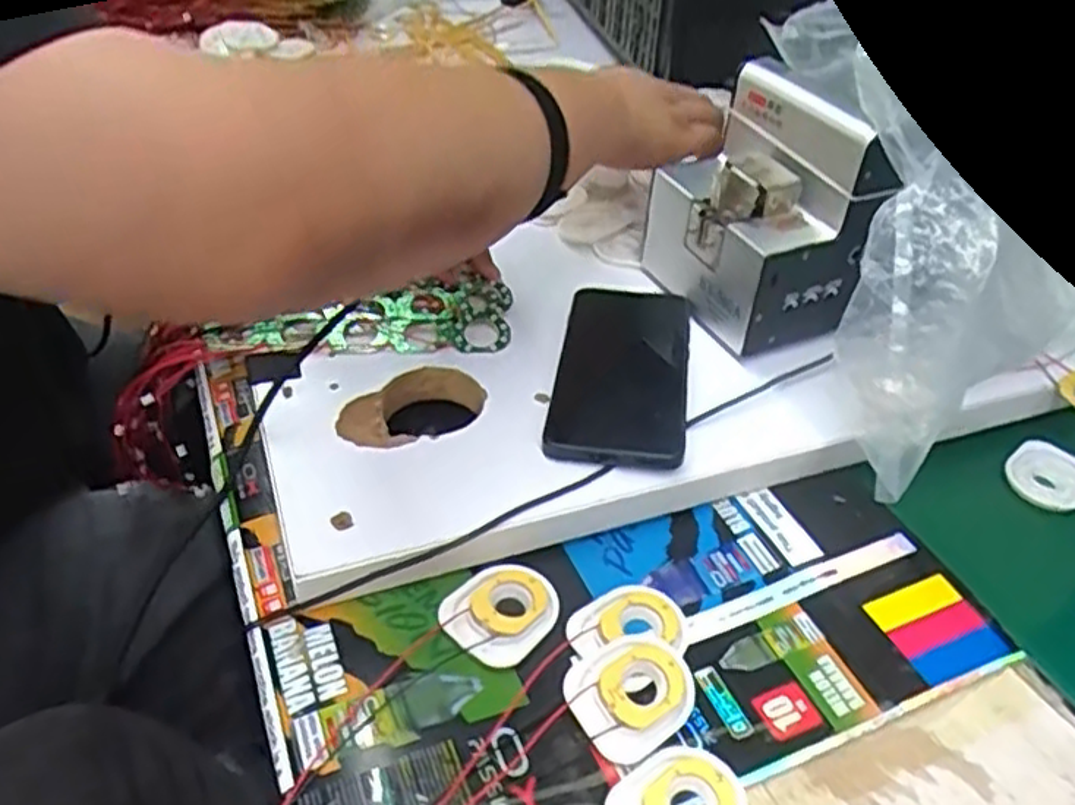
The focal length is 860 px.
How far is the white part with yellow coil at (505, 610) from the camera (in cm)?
42.9
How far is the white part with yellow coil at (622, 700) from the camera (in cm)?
39.5
